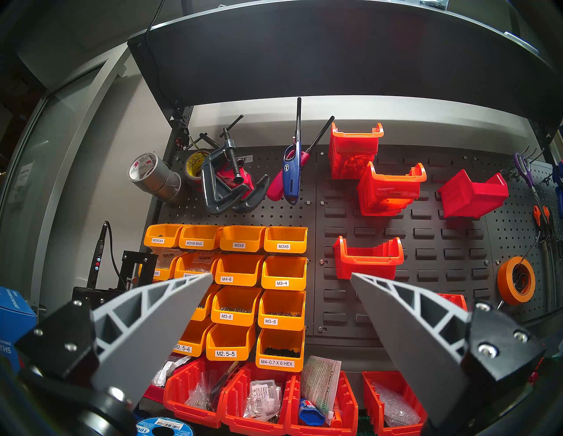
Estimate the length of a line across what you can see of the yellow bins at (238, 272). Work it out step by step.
Physical size ≈ 7.1 cm
Edges: (237, 285), (240, 254)
Size in pixels = √((240 − 237)² + (285 − 254)²) = 31 px
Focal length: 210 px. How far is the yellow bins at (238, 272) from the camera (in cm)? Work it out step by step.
Depth = focal length × physical size ÷ size in pixels = 210 × 7.1 ÷ 31 = 48.1 cm
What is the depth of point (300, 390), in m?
0.362
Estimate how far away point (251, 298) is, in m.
0.464
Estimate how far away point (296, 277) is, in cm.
42.8
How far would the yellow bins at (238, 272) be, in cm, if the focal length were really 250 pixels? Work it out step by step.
Depth = focal length × physical size ÷ size in pixels = 250 × 7.1 ÷ 31 = 57.3 cm
